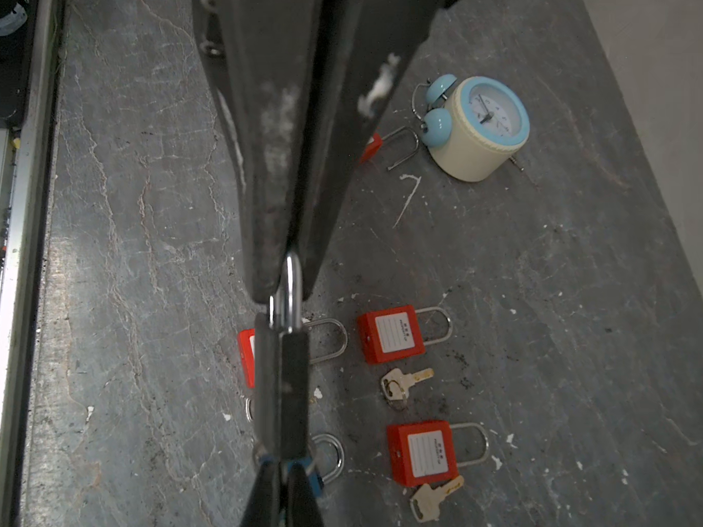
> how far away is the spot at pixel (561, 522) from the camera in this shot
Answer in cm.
33.0 cm.
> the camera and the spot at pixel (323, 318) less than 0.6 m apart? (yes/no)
Yes.
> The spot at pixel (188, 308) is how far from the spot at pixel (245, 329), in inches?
Estimated: 1.8 in.
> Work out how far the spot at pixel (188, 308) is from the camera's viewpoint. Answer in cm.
24.4 cm, roughly.
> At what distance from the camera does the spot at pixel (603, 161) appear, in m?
That's 0.522 m.
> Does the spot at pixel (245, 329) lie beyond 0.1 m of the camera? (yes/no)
Yes.
